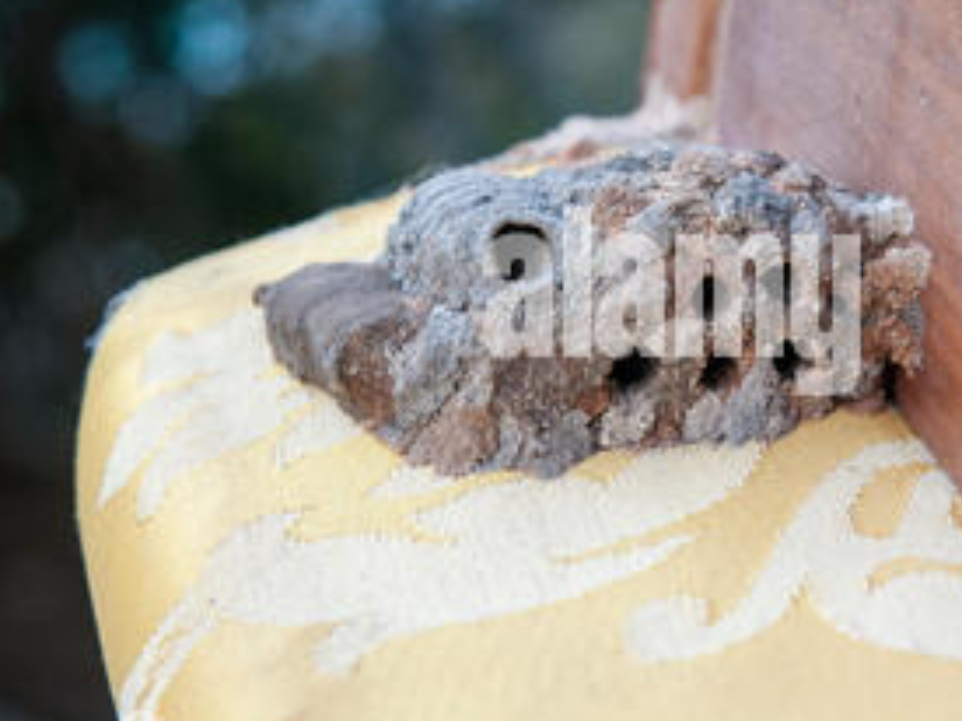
The scene depth at the cushion located at <550, 617> is 241 mm.
The range from the camera to the point at <837, 15> is 279 mm.
Going straight from the wasp nest located at <606, 306> to the point at <470, 337> covers 17 mm.
Depth comparison of the point at <904, 393> and the point at <697, 670>: the farther is the point at <904, 393>.
